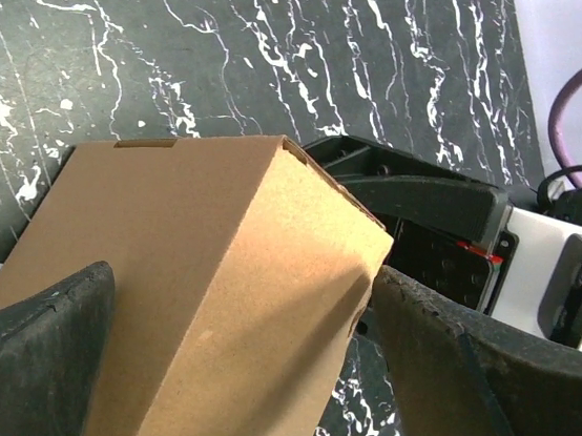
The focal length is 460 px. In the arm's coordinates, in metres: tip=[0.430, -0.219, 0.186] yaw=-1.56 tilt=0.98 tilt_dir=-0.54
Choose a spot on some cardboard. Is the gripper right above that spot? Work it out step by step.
Cardboard: at (242, 247)
Going straight down, the gripper lands at: (240, 264)
Error right in the image ≈ -0.014 m
Error up in the image ≈ 0.010 m
Image right, in the arm's axes = (cos(yaw), sin(yaw)) = (cos(-1.56), sin(-1.56)) = (0.011, -1.000)
Image up, in the arm's axes = (-sin(yaw), cos(yaw)) = (1.000, 0.011)
Move = error right × image right + error up × image up = -0.014 × (0.011, -1.000) + 0.010 × (1.000, 0.011) = (0.010, 0.014) m
New position = tip + move = (0.430, -0.219) + (0.010, 0.014) = (0.440, -0.205) m
Length of the move = √(0.010² + 0.014²) = 0.017 m
Lined up (within 0.02 m)? 0.017 < 0.02, so yes
